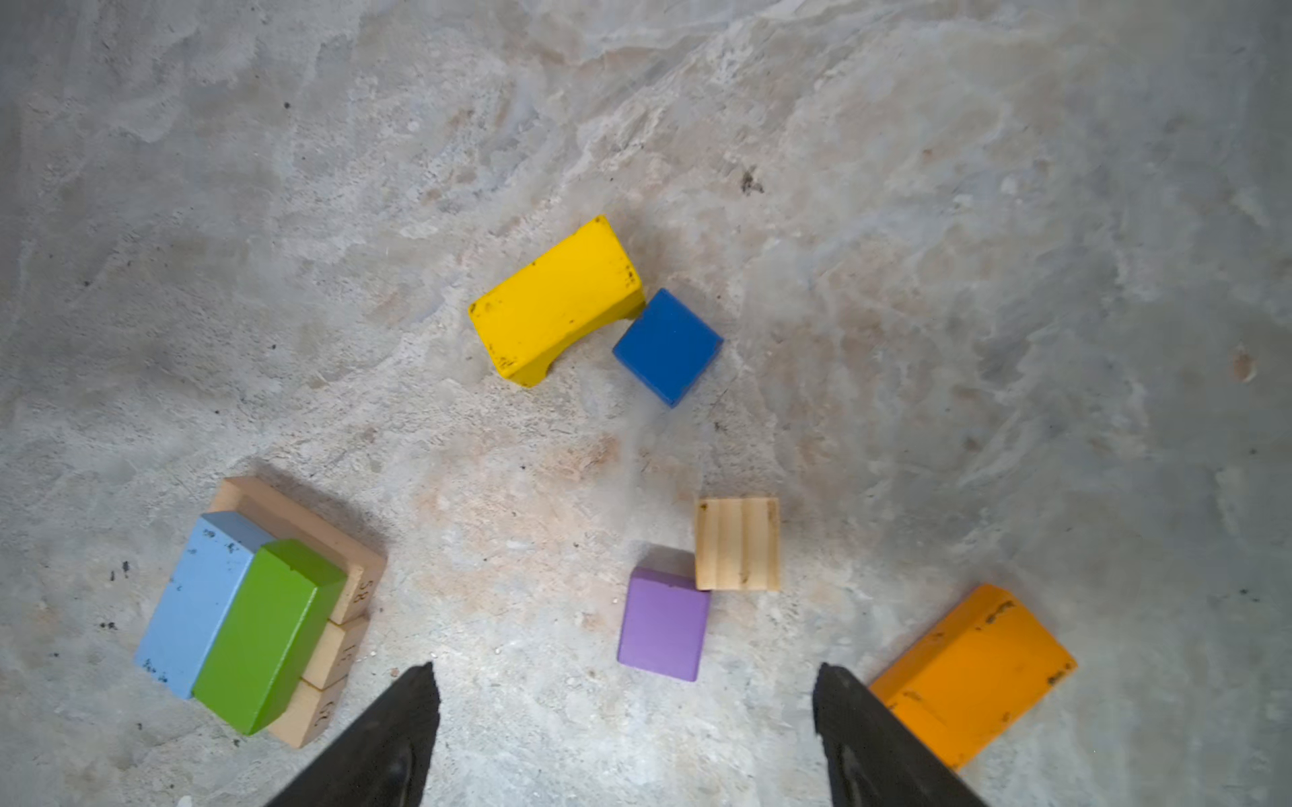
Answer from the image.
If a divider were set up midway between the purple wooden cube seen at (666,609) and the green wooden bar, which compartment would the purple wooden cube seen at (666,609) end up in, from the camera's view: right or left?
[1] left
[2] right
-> [2] right
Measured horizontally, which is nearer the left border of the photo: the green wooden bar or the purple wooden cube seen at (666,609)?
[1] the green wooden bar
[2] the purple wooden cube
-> [1] the green wooden bar
